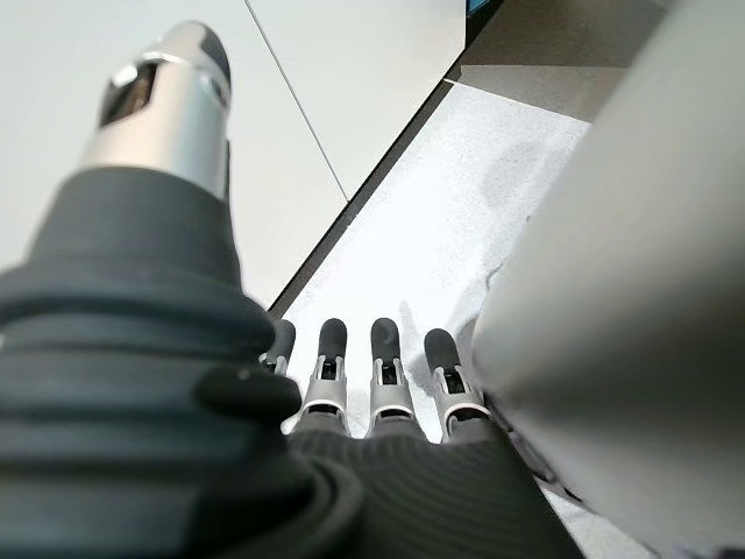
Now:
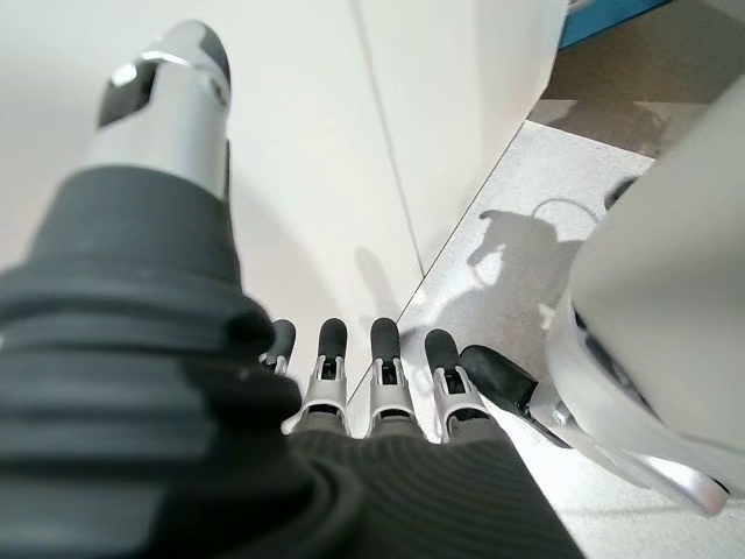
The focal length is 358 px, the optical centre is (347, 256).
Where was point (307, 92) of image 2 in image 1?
out of view
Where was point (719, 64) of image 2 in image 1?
[618, 37]
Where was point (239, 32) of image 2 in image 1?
out of view
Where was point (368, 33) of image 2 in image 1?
out of view
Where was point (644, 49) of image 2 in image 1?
[555, 24]
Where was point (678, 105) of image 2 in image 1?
[576, 71]
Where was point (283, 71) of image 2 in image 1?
out of view
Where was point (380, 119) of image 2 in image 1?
[262, 27]
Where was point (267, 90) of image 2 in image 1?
out of view
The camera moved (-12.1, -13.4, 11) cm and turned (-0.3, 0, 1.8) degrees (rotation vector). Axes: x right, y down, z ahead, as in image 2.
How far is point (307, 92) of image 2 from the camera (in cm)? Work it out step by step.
In image 1: out of view, so can't triangulate
Depth ≈ 20.5 cm
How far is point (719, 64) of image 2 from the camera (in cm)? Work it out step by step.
In image 1: (618, 37)
Lens distortion: too large to triangulate
Depth ≈ 66.3 cm
